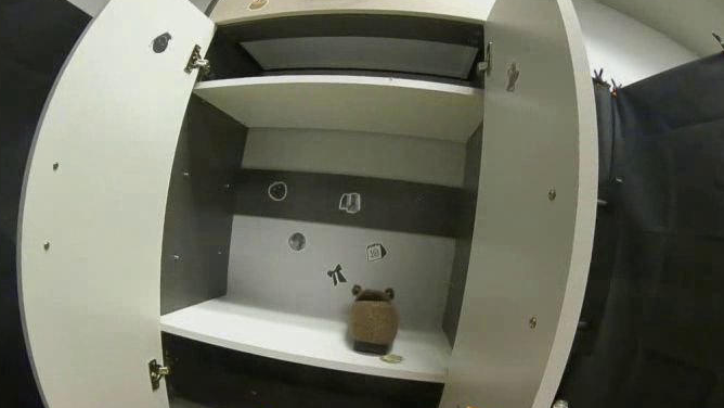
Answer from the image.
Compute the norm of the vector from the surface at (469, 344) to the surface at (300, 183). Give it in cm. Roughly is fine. 54 cm.
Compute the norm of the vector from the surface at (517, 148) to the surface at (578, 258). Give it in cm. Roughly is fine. 16 cm.
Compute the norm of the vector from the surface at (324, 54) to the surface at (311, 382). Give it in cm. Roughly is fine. 81 cm.
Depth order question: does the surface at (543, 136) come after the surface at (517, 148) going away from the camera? No.
